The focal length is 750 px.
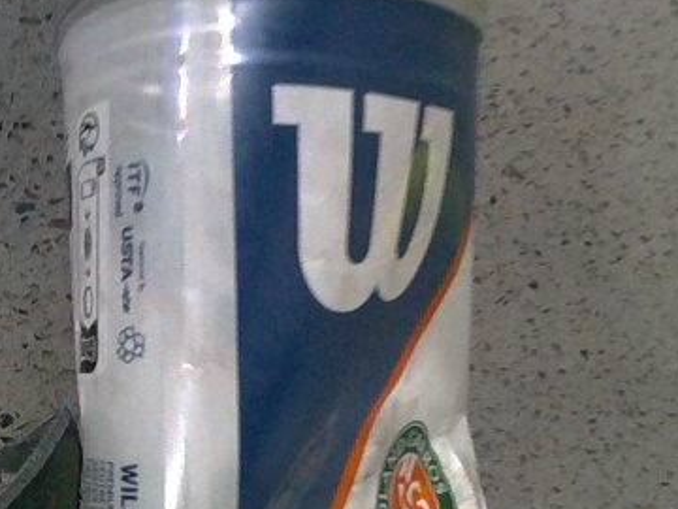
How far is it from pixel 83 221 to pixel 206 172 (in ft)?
0.06

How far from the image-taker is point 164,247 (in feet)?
0.28

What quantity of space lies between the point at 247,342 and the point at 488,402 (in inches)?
4.40

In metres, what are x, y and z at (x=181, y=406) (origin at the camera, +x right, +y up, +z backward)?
(-0.018, -0.018, -0.087)

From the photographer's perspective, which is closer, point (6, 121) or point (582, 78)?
point (6, 121)

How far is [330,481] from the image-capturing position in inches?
3.75

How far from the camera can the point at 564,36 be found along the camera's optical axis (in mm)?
203

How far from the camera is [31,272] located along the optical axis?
14.0cm

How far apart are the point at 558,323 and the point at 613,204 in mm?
38

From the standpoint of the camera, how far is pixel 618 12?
8.36 inches

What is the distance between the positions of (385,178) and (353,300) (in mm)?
16

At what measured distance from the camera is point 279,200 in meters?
0.09

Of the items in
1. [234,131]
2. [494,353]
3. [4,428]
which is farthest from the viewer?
[494,353]

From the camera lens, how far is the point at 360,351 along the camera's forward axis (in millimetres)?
96

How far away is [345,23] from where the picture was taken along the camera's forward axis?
8.9 cm

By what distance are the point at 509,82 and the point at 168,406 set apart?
0.14 metres

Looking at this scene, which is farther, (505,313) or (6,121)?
(505,313)

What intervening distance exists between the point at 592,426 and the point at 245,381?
13.8cm

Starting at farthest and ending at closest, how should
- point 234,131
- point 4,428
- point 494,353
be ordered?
point 494,353
point 4,428
point 234,131

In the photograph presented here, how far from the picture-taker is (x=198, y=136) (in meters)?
0.09

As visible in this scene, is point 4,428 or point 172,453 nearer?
point 172,453

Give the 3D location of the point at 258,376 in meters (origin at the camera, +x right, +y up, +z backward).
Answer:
(-0.009, -0.014, -0.088)

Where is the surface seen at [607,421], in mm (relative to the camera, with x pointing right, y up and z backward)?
(72, -45, -200)
